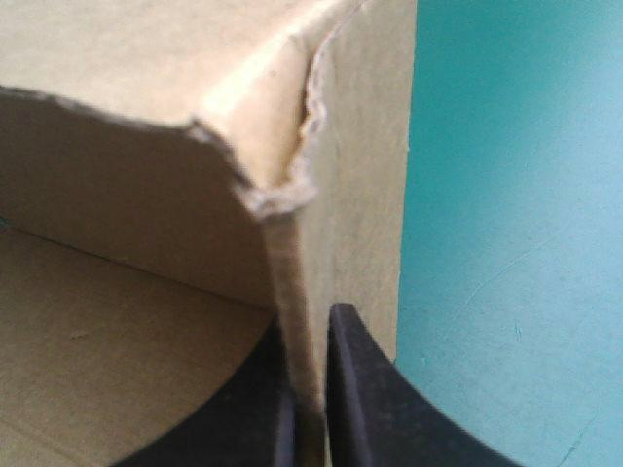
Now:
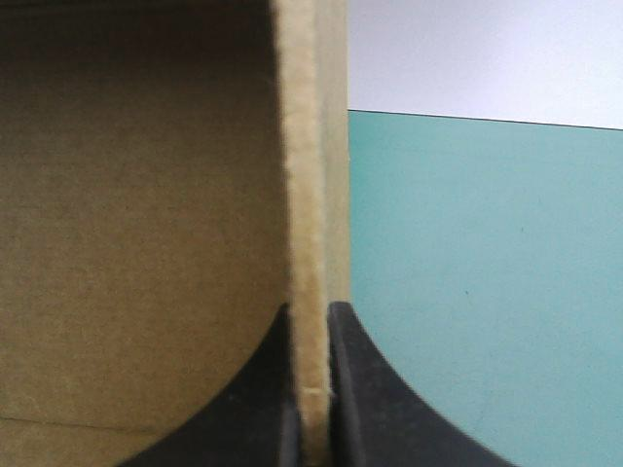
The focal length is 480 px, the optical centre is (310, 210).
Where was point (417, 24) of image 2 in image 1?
out of view
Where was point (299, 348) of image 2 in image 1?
moved
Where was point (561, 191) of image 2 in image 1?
out of view
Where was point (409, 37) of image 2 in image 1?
out of view
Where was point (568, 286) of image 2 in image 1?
out of view
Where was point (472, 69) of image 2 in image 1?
out of view
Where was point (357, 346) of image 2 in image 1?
on the gripper
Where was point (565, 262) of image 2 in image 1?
out of view
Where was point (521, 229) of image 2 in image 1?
out of view
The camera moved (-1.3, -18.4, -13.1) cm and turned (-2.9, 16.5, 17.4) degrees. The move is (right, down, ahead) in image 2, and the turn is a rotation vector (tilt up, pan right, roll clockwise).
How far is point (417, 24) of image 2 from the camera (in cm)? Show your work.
Same point in image 1: out of view, so can't triangulate
Estimated depth ≈ 60.0 cm
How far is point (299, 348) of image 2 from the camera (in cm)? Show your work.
Same point in image 1: it moved, so can't triangulate
Estimated depth ≈ 9.2 cm
